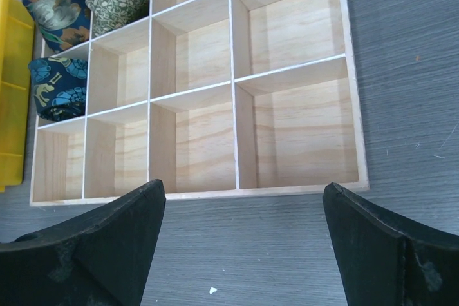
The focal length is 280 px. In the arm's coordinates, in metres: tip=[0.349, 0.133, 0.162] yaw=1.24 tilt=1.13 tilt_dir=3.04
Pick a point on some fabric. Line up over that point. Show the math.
Fabric: at (58, 73)
Spot straight below the gripper: (307, 199)
Error right in the image ≈ -0.310 m
Error up in the image ≈ 0.169 m
Image right, in the arm's axes = (cos(yaw), sin(yaw)) = (cos(1.24), sin(1.24)) = (0.325, 0.946)
Image up, in the arm's axes = (-sin(yaw), cos(yaw)) = (-0.946, 0.325)
Move = error right * image right + error up * image up = -0.310 * (0.325, 0.946) + 0.169 * (-0.946, 0.325) = (-0.261, -0.238) m
Goal = tip + move = (0.349, 0.133) + (-0.261, -0.238) = (0.088, -0.105) m
Length of the move = sqrt((-0.261)^2 + (-0.238)^2) = 0.353 m
Lined up already (within 0.02 m)? 0.353 >= 0.02, so no
